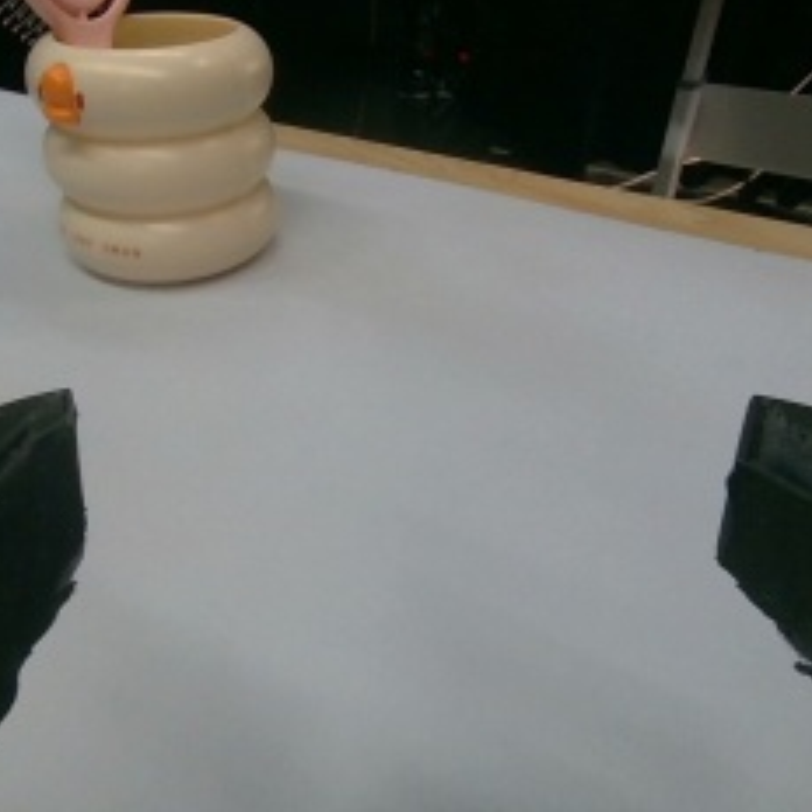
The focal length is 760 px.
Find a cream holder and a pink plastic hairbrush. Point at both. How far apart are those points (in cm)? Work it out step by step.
Cream holder: pixel (159, 162), depth ≈ 30.4 cm
Pink plastic hairbrush: pixel (92, 8), depth ≈ 30.8 cm
Gap across the image ≈ 7.0 cm
Depth gap = 30.8 - 30.4 = 0.4 cm
Straight-line distance = sqrt(gap across the image^2 + depth gap^2) = sqrt(7.0^2 + 0.4^2) = 7.0 cm
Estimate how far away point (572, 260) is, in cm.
35.8
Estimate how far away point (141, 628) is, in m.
0.194
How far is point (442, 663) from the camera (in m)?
0.185
